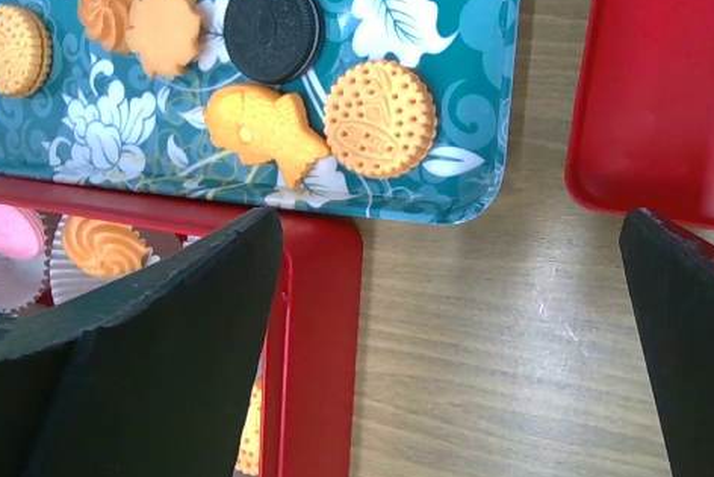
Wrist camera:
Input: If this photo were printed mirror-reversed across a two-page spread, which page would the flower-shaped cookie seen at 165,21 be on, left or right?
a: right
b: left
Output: a
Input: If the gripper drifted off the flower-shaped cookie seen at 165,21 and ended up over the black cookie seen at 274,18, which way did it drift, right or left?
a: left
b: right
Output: b
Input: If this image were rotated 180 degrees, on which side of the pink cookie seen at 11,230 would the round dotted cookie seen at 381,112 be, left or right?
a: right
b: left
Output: b
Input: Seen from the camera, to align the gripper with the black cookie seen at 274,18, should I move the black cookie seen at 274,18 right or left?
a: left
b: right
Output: b
